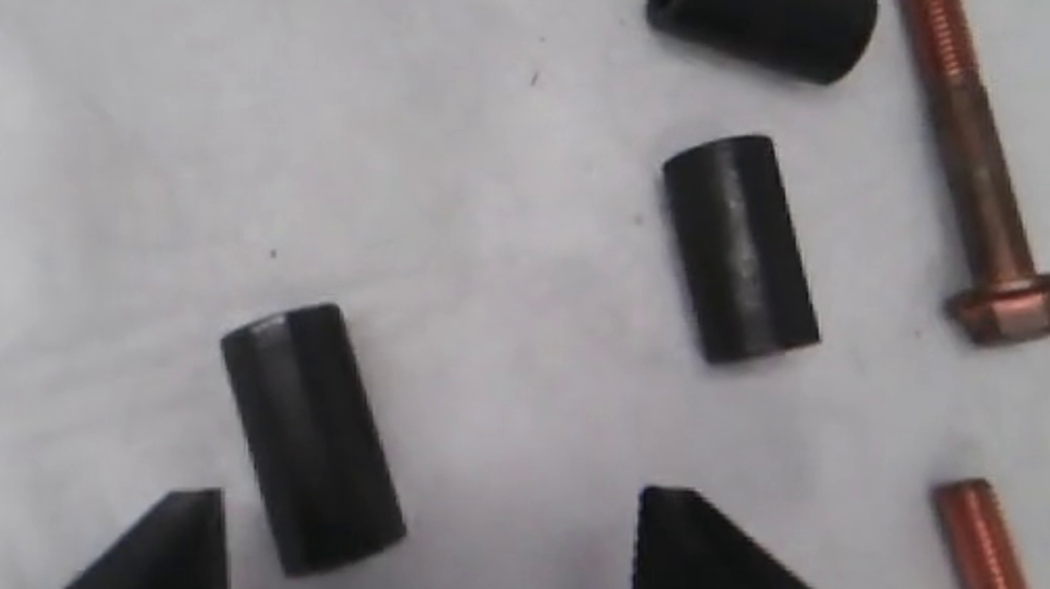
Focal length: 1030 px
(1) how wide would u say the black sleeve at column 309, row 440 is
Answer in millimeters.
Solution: 18mm
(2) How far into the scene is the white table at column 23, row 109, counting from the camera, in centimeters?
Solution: 14.2cm
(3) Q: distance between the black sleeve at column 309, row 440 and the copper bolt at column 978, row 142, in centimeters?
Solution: 12.1cm
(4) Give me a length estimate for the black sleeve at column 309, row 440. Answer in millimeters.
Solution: 33mm
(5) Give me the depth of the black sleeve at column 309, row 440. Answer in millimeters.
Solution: 132mm
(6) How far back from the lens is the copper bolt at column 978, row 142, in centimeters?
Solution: 17.1cm
